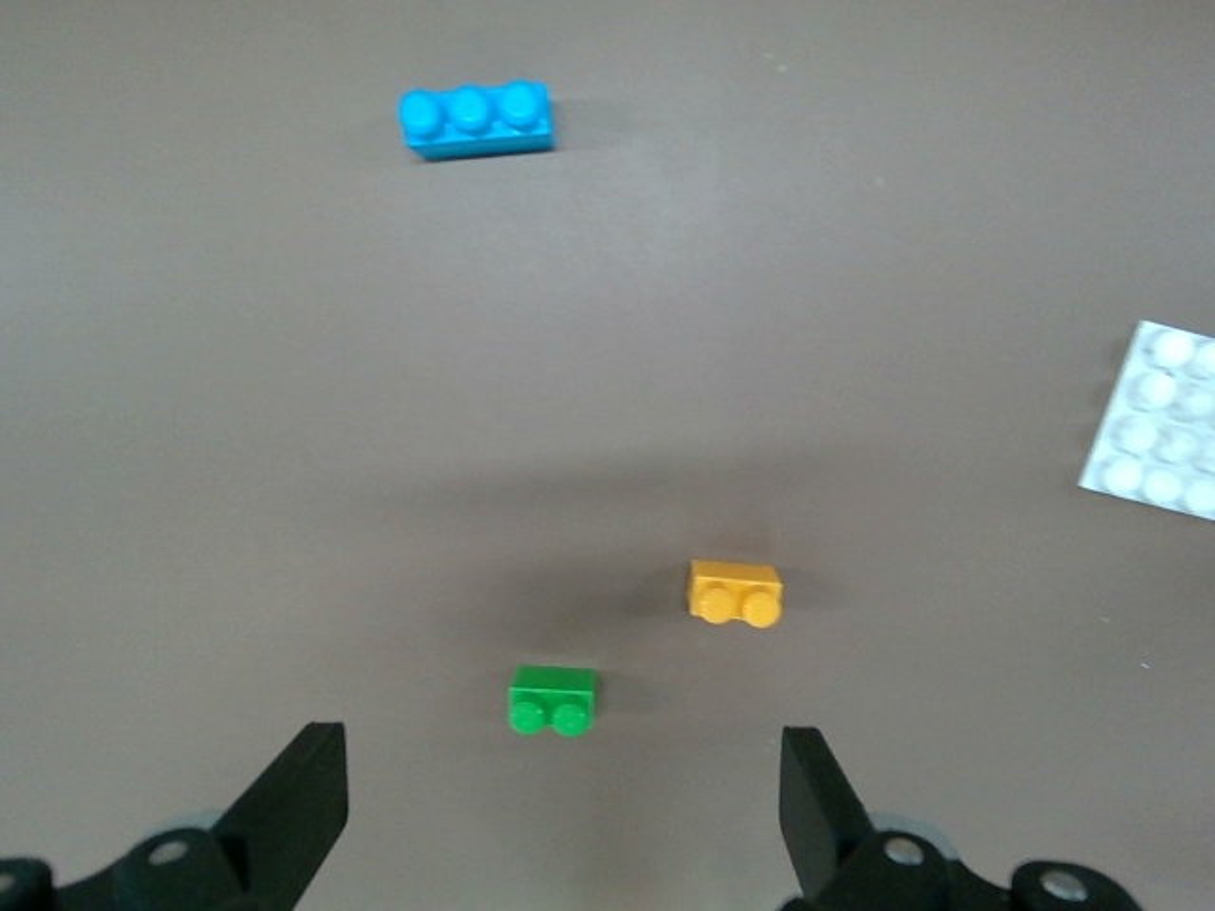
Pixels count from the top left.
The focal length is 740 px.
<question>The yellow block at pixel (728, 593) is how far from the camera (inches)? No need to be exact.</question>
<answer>around 20 inches</answer>
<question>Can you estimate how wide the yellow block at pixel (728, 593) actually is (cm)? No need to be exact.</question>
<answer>around 4 centimetres</answer>
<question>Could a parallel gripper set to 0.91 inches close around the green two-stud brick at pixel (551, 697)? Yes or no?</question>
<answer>no</answer>
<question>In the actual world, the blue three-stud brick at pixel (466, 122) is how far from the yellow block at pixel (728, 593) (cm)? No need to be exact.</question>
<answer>around 35 centimetres</answer>
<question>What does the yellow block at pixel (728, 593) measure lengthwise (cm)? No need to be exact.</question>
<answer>around 7 centimetres</answer>
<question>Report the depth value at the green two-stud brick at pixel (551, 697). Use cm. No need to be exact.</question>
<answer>around 55 centimetres</answer>
